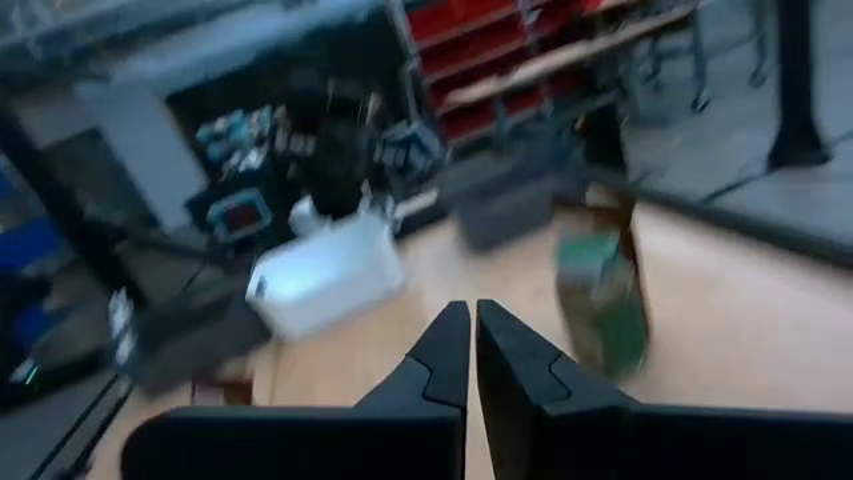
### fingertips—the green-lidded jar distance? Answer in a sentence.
The separation between the fingertips and the green-lidded jar measures 18.7cm.

